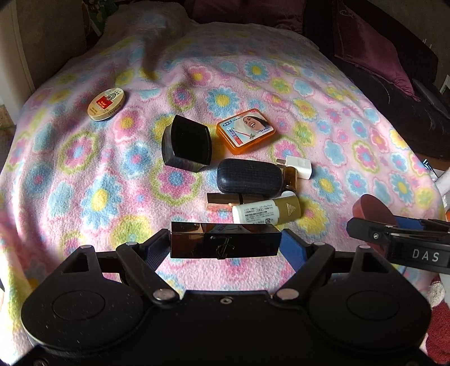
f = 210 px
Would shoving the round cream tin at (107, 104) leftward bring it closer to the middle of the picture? No.
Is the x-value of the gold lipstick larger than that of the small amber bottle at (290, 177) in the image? No.
